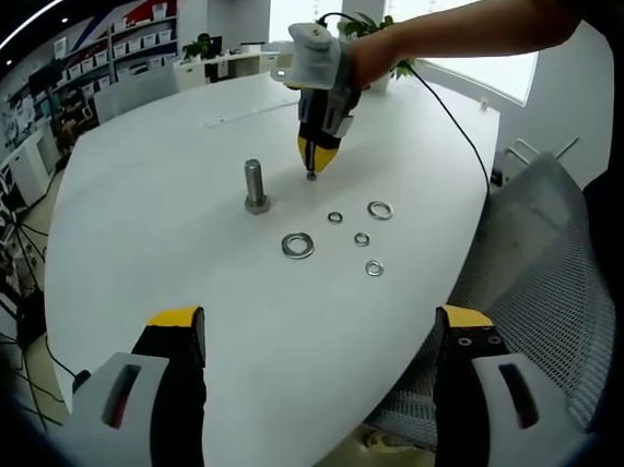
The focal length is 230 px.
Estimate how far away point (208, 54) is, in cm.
227.5
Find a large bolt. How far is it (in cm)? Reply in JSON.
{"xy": [258, 200], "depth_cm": 27.4}
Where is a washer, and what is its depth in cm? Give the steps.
Location: (292, 237)
Endpoints: (282, 246), (313, 246)
Apparent size = 313 − 282 = 31 px
Actual size ≈ 3.3 cm
Depth = focal length × actual size / apparent size = 230 × 3.3 / 31 = 24.5 cm
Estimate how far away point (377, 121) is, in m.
0.573
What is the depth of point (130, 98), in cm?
69.2
